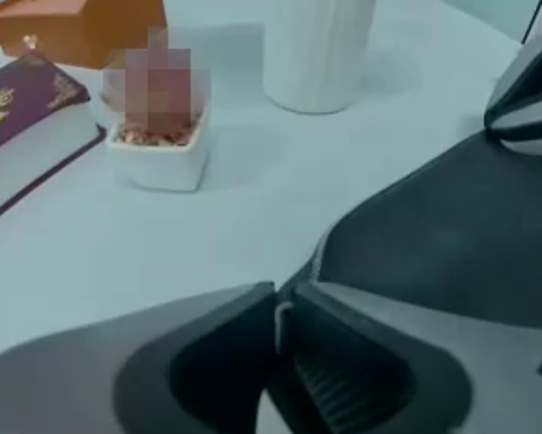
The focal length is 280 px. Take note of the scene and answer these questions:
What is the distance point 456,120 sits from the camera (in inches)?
9.18

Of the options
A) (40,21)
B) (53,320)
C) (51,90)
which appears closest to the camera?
(53,320)

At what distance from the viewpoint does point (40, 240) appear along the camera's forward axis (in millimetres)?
159

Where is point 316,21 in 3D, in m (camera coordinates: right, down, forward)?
(0.032, -0.134, 0.163)

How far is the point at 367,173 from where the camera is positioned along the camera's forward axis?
19.6cm

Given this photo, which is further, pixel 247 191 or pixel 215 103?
pixel 215 103

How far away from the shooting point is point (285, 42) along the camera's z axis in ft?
0.605

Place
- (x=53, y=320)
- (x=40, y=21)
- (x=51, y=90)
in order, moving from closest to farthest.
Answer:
(x=53, y=320) < (x=51, y=90) < (x=40, y=21)

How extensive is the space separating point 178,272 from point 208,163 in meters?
0.081

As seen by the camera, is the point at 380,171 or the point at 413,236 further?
the point at 380,171

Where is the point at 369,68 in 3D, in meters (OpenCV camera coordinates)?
(0.115, -0.169, 0.283)

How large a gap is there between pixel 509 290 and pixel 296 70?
0.703 ft

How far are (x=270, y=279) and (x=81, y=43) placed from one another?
12.59 inches

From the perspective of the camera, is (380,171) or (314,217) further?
(380,171)

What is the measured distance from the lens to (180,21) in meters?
0.360

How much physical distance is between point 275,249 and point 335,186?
62mm

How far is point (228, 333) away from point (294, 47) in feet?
0.626

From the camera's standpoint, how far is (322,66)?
0.630 ft

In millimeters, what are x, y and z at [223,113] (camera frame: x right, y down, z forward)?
(-42, -88, 231)

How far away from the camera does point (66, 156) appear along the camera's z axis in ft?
0.621

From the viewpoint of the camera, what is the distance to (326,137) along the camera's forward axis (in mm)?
216

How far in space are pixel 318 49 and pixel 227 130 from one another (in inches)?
3.80

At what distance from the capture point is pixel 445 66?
29.8 cm
